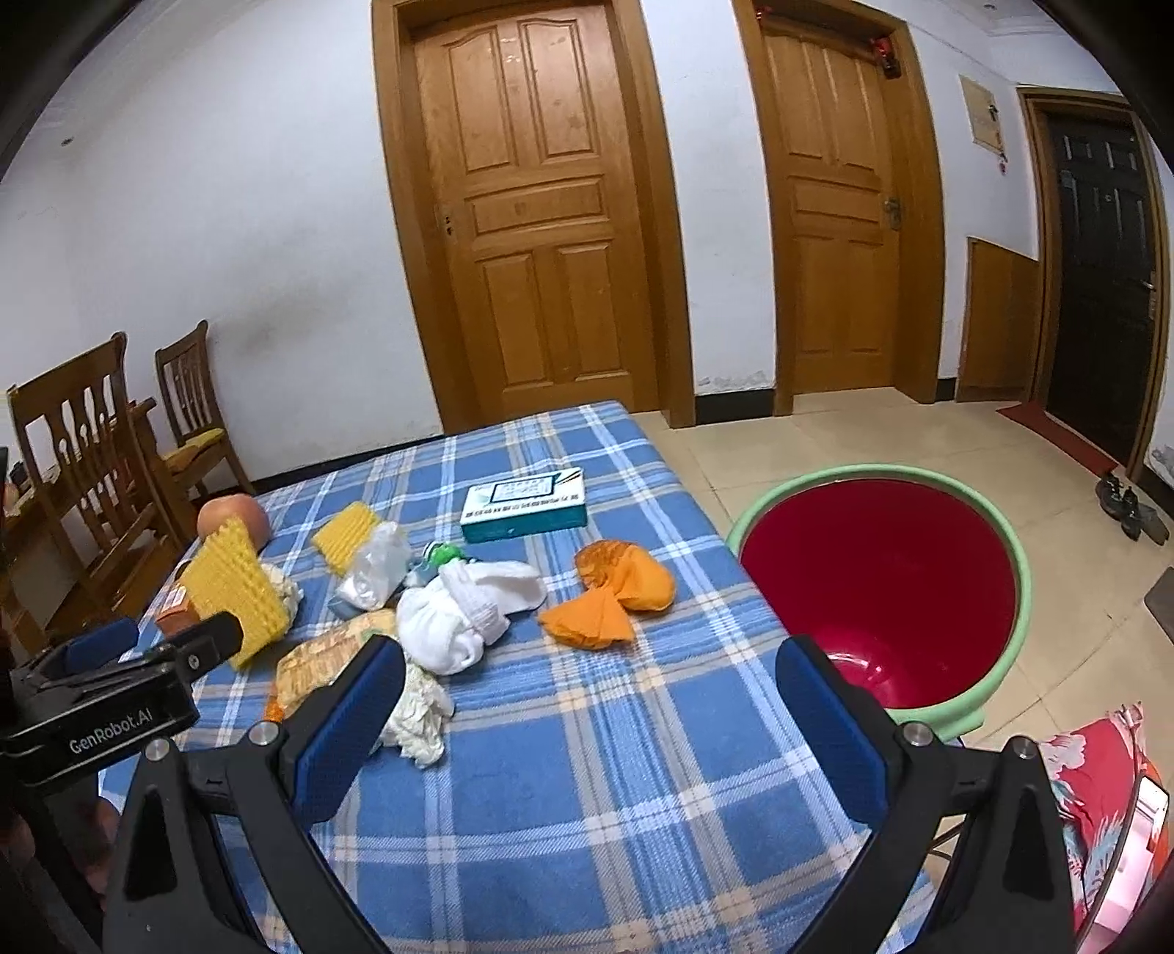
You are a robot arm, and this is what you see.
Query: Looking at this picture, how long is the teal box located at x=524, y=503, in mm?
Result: Around 96 millimeters long.
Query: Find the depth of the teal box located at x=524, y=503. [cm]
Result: The depth is 33.2 centimeters.
